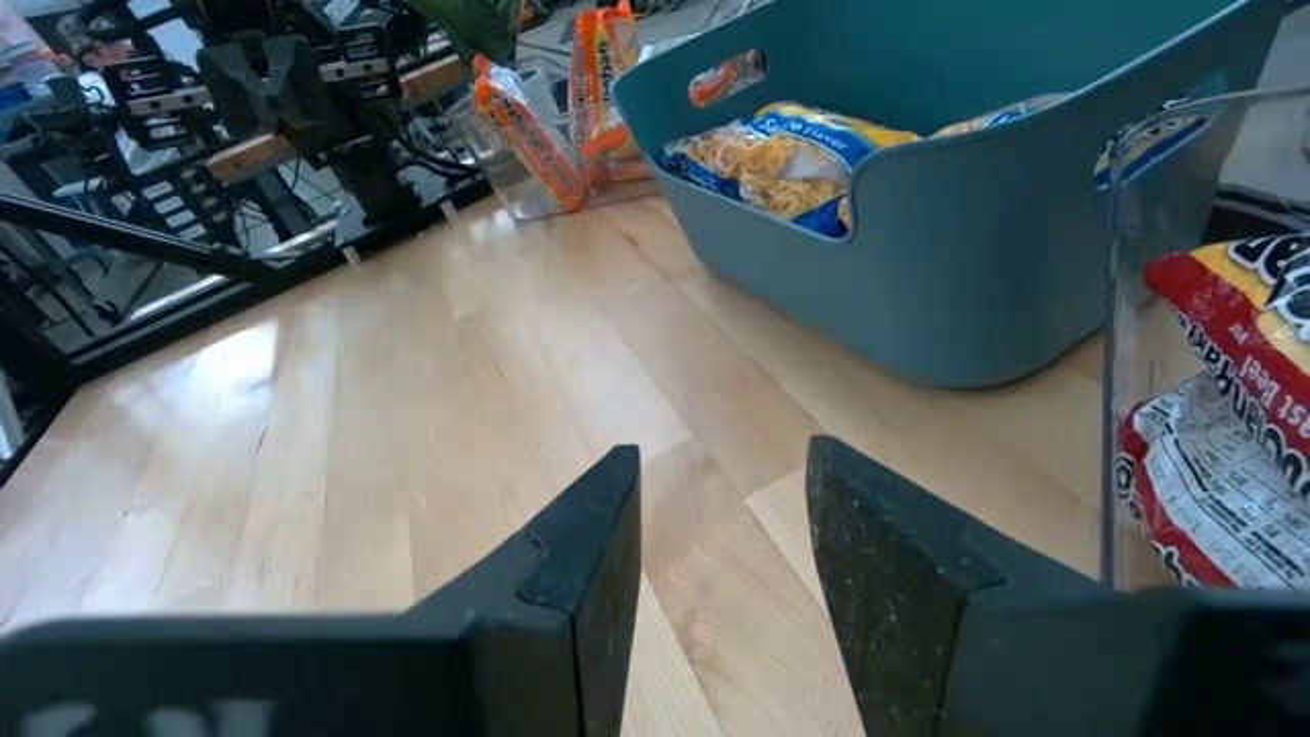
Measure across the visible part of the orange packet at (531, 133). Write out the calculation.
True size ≈ 13.7 cm
Opposite edges: (475, 69), (585, 195)
Size in pixels = √((585 − 475)² + (195 − 69)²) = 167 px
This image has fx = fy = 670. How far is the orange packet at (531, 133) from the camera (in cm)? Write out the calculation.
Distance = focal length × true size / size in pixels = 670 × 13.7 / 167 = 55.0 cm
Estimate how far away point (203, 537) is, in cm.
35.9
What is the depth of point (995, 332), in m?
0.26
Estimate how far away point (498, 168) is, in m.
0.58
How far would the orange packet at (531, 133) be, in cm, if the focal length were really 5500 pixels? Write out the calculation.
Distance = focal length × true size / size in pixels = 5500 × 13.7 / 167 = 451.2 cm
